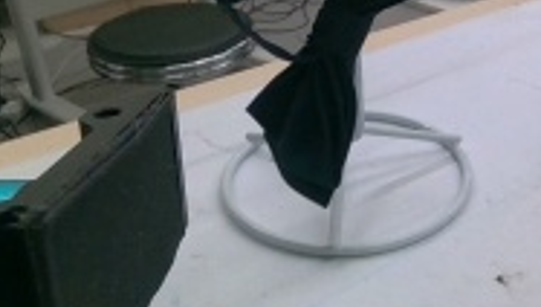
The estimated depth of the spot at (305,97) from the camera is 21.4 centimeters.
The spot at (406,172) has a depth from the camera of 34.9 centimeters.
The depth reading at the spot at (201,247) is 31.4 centimeters.
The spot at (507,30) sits 51.4 centimeters from the camera.
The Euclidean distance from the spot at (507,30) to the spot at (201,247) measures 34.4 centimeters.
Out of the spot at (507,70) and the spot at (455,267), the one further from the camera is the spot at (507,70).
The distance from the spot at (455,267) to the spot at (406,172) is 8.2 centimeters.
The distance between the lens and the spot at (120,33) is 125.5 centimeters.
